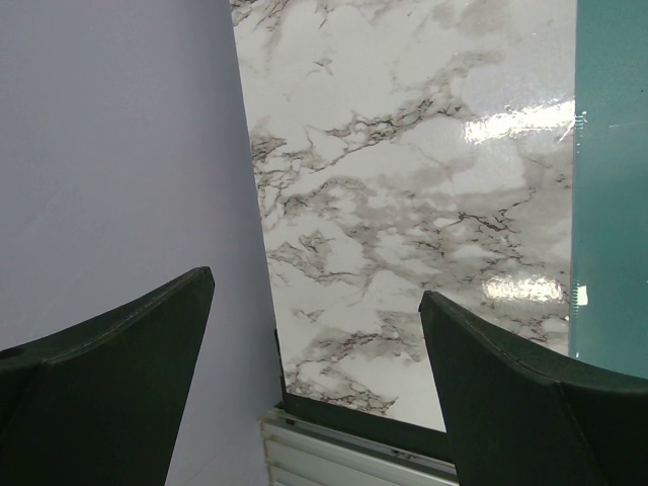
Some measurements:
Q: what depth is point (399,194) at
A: approximately 275mm
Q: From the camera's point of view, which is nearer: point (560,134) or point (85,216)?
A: point (560,134)
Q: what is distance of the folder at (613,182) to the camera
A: approximately 204mm
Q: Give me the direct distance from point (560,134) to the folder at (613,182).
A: approximately 37mm
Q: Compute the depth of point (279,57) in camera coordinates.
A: approximately 310mm
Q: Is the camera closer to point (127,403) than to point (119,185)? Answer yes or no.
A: yes
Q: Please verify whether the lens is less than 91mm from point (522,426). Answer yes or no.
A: yes
